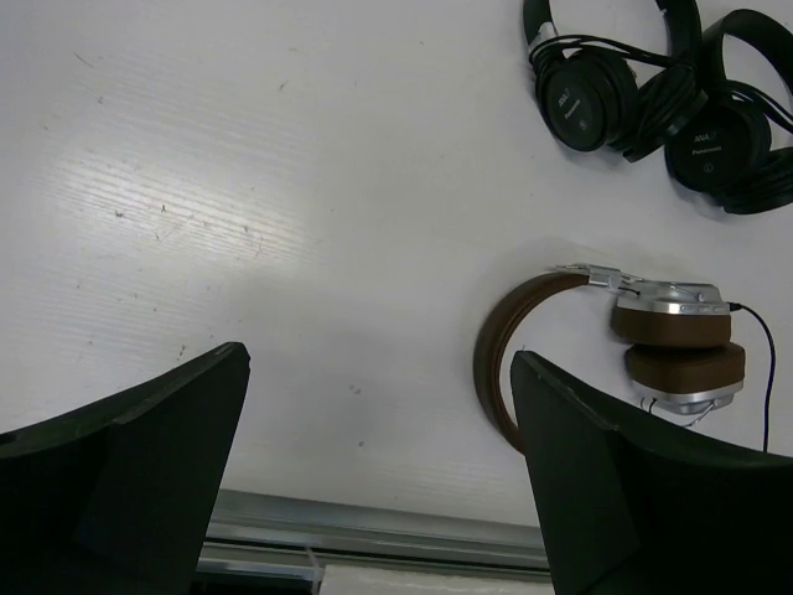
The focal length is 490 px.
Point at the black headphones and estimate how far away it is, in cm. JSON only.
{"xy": [592, 105], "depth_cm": 32.6}
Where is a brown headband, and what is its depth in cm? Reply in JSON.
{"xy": [524, 298], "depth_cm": 36.1}
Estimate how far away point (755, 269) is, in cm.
44.6
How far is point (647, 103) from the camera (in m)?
0.333
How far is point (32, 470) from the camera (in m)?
0.064
